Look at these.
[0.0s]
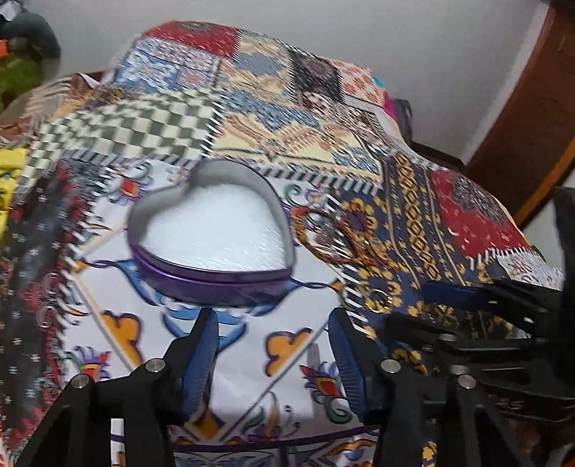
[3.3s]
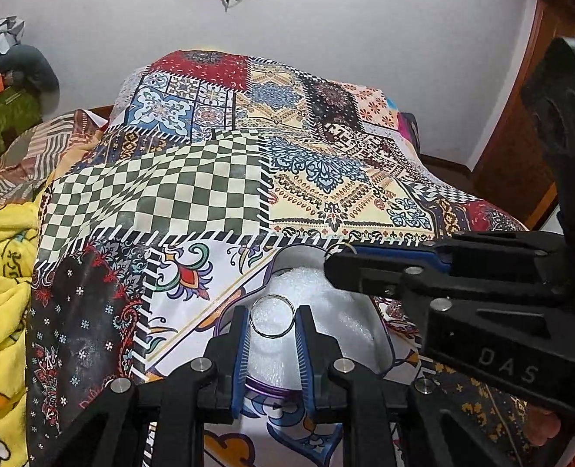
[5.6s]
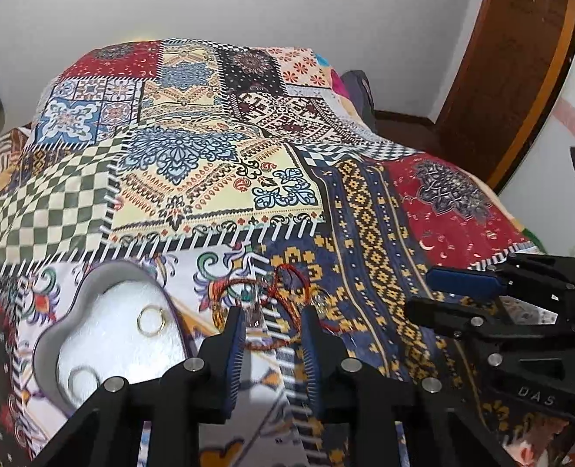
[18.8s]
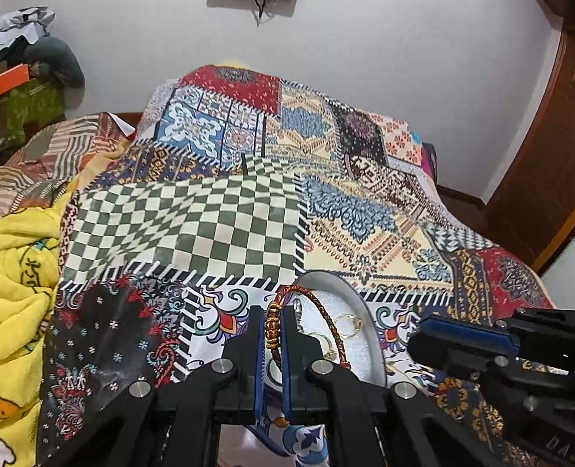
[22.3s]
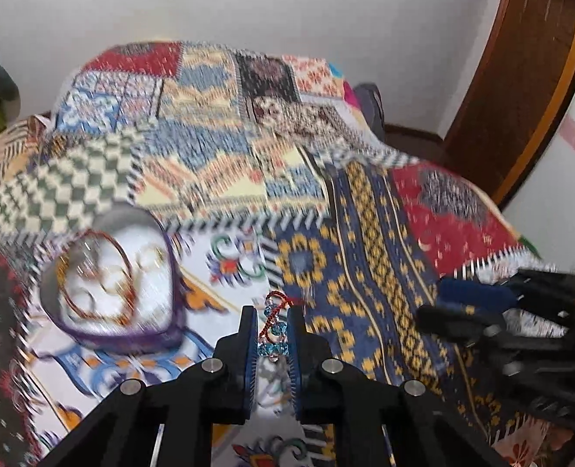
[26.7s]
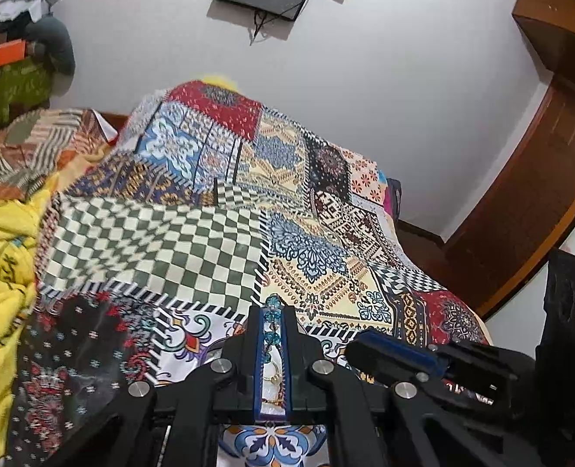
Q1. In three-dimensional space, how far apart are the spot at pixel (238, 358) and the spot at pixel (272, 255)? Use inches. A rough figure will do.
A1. 8

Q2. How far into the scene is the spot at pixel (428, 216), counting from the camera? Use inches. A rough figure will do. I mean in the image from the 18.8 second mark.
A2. 20

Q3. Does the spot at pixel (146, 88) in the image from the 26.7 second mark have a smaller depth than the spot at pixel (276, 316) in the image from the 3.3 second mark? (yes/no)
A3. No

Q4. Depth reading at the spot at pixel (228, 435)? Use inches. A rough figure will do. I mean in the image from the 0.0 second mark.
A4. 4

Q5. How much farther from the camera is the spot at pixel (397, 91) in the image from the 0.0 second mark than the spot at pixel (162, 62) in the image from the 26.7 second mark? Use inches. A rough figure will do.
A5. 15

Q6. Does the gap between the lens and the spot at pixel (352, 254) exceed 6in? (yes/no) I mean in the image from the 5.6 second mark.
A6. Yes

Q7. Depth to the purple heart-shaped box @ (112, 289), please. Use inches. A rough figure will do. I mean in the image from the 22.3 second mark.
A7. 5

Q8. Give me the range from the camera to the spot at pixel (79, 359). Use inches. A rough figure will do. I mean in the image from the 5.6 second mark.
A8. 4

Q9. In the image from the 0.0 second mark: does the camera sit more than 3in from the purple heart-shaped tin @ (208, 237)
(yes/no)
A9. Yes

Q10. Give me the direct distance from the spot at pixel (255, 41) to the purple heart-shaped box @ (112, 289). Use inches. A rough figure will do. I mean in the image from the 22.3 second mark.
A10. 56

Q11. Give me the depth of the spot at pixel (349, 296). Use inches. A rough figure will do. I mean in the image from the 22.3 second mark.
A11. 8

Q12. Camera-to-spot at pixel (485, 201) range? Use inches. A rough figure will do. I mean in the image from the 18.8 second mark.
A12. 72

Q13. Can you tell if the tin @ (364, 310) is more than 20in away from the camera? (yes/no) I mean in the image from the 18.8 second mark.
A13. No

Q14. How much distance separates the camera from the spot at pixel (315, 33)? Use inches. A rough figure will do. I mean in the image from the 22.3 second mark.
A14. 45

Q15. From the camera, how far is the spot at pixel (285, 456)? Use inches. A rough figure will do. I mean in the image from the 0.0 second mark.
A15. 4

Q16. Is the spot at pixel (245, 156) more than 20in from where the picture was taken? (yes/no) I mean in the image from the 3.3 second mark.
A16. No

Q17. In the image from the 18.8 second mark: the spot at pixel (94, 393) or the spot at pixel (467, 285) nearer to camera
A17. spot at pixel (94, 393)

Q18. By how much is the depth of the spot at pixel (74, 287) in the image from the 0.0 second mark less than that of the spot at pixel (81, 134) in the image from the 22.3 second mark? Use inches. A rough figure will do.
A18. 8

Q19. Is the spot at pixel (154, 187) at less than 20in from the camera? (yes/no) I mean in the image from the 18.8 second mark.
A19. Yes

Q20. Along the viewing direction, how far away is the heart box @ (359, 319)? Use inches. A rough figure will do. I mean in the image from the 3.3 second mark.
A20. 6

